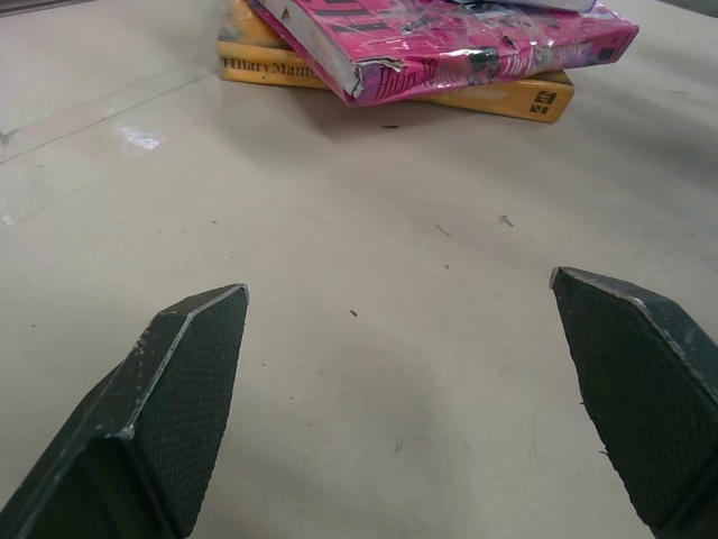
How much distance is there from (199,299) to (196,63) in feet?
0.784

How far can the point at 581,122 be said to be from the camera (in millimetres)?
305

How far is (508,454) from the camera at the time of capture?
0.444ft

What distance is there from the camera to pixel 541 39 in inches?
10.09

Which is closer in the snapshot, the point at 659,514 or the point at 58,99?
the point at 659,514

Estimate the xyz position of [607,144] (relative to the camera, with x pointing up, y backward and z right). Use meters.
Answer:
(0.084, -0.290, 0.164)

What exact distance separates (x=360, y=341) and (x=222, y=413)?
0.244ft

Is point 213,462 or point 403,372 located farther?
point 403,372

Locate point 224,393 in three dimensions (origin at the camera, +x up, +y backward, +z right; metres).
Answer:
(-0.024, -0.087, -0.026)

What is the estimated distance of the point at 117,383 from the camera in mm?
62

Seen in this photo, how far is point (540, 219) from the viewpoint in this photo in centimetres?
21.9

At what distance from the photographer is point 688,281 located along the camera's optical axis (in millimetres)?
206

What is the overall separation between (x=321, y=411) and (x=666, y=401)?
0.309ft

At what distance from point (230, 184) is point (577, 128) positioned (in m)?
0.235

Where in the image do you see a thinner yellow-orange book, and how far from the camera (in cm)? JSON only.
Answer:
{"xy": [493, 92], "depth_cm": 28.0}

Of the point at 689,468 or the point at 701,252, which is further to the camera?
the point at 701,252

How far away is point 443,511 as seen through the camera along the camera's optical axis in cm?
12.2

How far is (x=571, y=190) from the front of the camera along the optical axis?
0.800ft
